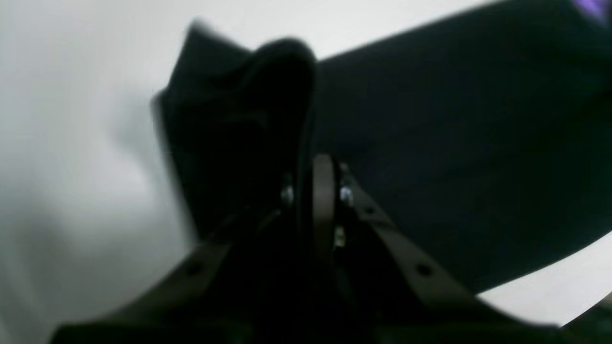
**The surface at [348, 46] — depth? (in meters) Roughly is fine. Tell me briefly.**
The camera is separated from the surface at [348, 46] by 0.17 meters.

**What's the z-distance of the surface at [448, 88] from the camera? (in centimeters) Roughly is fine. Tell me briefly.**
Along the camera's viewing axis, the surface at [448, 88] is 16 centimeters out.

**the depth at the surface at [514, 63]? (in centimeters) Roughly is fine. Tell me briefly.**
The distance from the camera to the surface at [514, 63] is 16 centimeters.

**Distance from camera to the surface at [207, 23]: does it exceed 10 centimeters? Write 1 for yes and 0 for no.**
1

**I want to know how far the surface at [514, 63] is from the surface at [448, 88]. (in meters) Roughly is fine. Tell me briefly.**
Taking depth into account, the surface at [514, 63] and the surface at [448, 88] are 0.05 meters apart.

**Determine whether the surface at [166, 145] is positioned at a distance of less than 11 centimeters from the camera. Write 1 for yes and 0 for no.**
0

